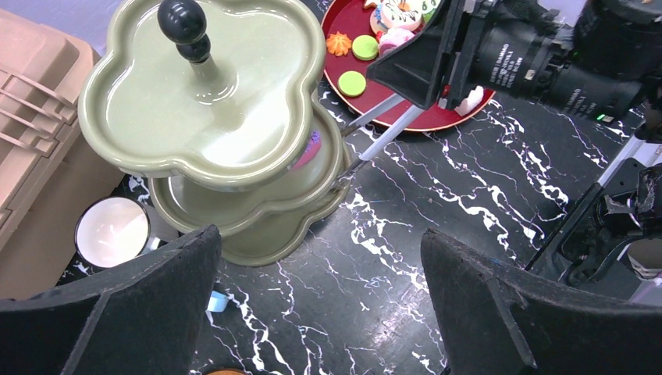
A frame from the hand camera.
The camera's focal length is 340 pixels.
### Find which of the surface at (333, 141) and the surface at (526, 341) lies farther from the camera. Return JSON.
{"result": "surface at (333, 141)"}

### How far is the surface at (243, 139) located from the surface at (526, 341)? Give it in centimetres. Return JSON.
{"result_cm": 23.2}

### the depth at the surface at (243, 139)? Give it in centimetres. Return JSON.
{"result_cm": 26.4}

